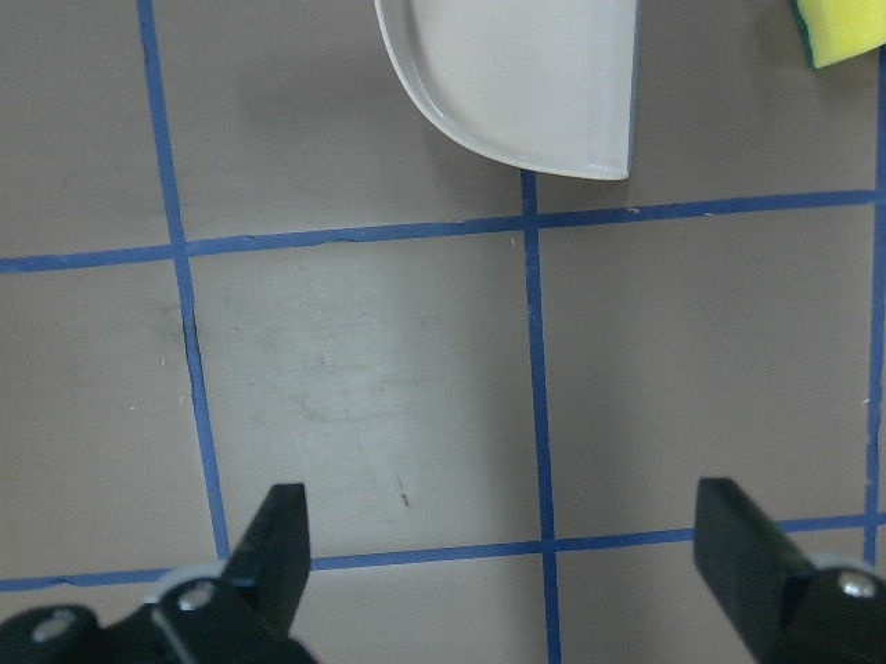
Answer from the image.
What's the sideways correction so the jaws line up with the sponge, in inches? 8.7 in right
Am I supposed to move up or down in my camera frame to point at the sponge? up
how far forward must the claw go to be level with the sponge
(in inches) 11.2 in
